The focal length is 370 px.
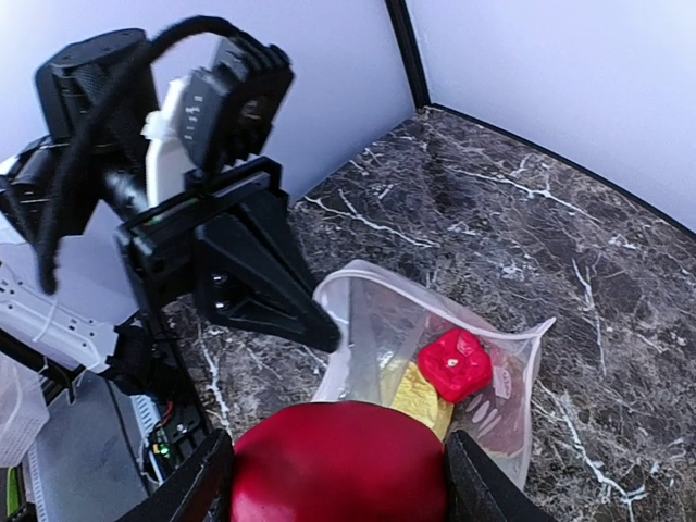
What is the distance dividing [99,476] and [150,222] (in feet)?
1.973

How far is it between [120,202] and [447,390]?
0.324 meters

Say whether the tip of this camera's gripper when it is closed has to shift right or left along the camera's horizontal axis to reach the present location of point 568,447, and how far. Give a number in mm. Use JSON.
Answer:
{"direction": "right", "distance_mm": 254}

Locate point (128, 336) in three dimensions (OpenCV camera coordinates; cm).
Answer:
(-28.9, 10.3, 45.2)

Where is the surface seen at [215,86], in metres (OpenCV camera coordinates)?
(-0.040, -0.058, 0.110)

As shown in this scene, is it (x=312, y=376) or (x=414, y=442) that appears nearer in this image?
(x=414, y=442)

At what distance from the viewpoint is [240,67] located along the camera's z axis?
0.109 metres

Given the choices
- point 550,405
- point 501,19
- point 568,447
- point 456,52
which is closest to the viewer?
point 568,447

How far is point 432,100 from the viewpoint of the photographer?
79.2 cm

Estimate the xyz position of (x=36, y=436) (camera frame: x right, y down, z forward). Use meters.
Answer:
(-0.666, 0.386, 0.571)

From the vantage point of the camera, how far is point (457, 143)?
66.1 centimetres

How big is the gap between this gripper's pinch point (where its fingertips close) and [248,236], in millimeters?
105

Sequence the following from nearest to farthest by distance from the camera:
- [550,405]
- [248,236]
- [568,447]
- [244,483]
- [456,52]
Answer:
[244,483] < [248,236] < [568,447] < [550,405] < [456,52]

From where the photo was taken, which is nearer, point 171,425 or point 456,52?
point 171,425

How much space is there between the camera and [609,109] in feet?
1.412

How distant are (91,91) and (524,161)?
628 millimetres

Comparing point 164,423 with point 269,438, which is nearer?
point 269,438

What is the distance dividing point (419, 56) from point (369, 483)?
825 mm

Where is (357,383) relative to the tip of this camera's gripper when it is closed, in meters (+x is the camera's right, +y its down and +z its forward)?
(0.009, 0.007, 0.080)

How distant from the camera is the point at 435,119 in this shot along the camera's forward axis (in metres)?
0.724

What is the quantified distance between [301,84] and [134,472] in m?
0.731

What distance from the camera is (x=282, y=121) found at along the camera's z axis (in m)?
0.651

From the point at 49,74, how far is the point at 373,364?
237 mm

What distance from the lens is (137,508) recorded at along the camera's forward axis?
54 mm

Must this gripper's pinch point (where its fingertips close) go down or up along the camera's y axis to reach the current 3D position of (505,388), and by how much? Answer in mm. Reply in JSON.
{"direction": "down", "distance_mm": 81}

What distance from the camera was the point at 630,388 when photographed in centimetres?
32.7

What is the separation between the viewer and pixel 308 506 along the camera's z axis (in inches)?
2.91
